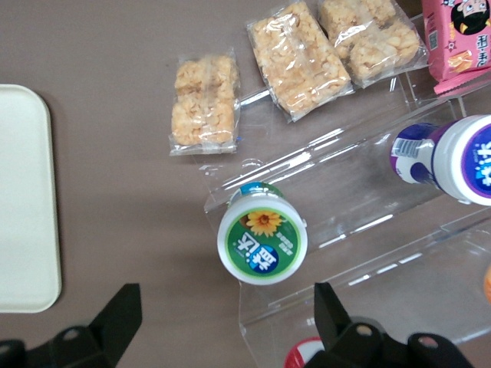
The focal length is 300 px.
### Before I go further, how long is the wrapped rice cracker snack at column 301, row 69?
approx. 10.7 centimetres

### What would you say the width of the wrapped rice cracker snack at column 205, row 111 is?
approx. 6.3 centimetres

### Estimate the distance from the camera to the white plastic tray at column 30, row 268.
approx. 35.6 centimetres

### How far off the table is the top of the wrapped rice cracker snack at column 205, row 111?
approx. 6.0 centimetres

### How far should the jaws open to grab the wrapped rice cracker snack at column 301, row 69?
approx. 7.1 centimetres

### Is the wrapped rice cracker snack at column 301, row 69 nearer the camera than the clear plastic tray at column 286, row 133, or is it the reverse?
the wrapped rice cracker snack

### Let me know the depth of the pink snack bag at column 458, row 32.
approx. 25.9 centimetres

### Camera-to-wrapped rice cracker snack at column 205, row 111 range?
approx. 28.4 centimetres

